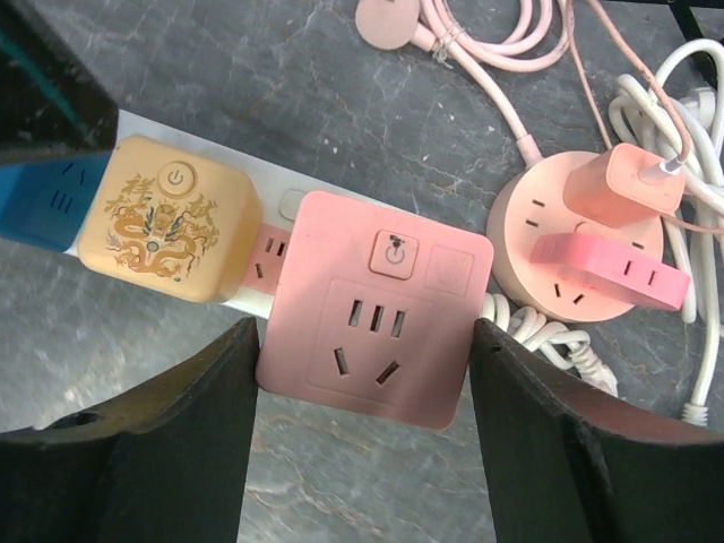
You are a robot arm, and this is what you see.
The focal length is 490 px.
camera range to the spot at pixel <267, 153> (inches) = 11.4
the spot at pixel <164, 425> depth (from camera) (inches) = 3.0
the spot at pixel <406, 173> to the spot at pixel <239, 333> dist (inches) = 7.7
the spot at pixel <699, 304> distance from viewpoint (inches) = 12.1
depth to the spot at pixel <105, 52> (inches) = 11.2
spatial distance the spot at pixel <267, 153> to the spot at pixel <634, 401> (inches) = 10.8
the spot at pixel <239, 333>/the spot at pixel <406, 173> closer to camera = spot at pixel <239, 333>
